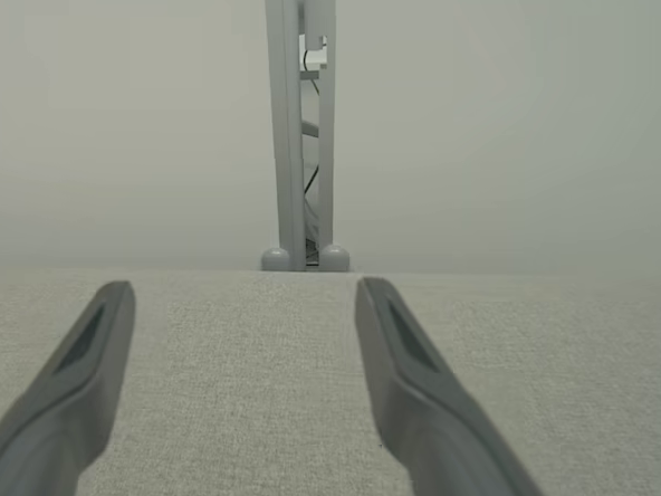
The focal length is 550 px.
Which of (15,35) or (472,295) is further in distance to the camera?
(15,35)

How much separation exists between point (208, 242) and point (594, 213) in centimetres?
48.0

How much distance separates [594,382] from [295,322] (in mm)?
174

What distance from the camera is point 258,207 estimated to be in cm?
71.1

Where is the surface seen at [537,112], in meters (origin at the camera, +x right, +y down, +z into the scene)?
(0.227, -0.152, 0.660)

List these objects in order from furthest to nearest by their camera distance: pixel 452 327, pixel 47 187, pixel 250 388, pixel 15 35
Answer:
pixel 47 187, pixel 15 35, pixel 452 327, pixel 250 388

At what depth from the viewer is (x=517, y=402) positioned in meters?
0.307

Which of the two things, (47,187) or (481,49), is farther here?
(47,187)

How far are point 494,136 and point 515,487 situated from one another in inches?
25.43

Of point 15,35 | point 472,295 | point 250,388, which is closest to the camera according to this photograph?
point 250,388

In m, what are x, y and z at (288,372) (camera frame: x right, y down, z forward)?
(-0.025, 0.072, 0.317)

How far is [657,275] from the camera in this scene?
0.754 meters

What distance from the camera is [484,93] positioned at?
2.133 feet

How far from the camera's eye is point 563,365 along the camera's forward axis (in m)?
0.339

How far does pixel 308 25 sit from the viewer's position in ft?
2.020

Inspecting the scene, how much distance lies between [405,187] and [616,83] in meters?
0.245

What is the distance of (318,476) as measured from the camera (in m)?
0.253

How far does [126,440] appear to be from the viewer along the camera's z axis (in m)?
0.263

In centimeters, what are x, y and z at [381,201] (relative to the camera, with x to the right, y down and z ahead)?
(6.0, -5.8, 71.7)

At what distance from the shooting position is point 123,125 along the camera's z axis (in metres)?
0.651

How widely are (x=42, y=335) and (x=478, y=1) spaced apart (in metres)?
0.535

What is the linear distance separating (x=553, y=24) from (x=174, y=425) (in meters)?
0.563

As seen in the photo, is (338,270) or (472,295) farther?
(338,270)
